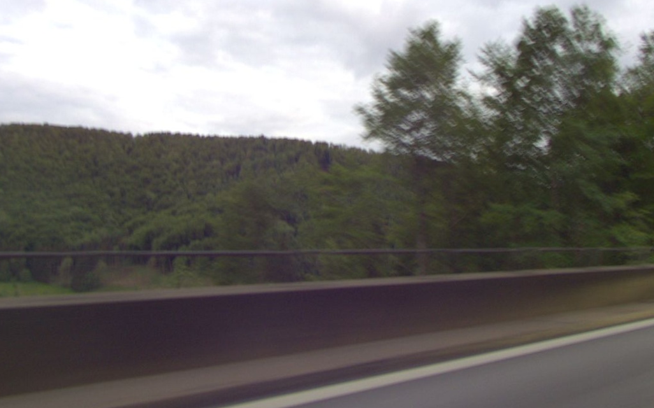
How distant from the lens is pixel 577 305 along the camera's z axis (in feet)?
37.7

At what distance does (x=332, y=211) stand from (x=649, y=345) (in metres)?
47.6

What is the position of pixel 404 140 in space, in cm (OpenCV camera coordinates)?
(580, -455, 4851)

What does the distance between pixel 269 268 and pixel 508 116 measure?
2643cm

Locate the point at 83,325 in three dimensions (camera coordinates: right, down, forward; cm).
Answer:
(-207, 99, 522)

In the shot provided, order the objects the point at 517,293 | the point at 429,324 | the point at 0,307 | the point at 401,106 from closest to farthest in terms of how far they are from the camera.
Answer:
the point at 0,307 → the point at 429,324 → the point at 517,293 → the point at 401,106

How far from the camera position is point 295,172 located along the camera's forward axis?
50.9 metres

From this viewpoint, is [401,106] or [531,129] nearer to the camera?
[401,106]

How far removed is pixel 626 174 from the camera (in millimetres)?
54771

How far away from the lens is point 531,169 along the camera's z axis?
1802 inches

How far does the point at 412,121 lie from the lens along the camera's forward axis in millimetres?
49938

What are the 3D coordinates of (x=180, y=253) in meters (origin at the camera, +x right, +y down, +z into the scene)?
(-1.45, 0.47, 6.14)

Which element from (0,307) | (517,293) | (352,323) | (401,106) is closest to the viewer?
(0,307)

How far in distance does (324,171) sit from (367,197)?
4.50m

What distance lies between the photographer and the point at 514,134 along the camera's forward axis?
4777 cm

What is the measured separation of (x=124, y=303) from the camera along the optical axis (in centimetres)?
551

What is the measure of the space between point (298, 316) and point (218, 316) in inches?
41.3

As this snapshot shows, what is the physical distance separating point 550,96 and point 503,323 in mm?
38506

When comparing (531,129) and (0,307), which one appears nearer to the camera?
(0,307)

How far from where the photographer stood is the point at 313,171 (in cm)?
5723

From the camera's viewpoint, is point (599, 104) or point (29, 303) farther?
point (599, 104)

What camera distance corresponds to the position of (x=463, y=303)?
29.8ft

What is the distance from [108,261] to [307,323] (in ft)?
7.89
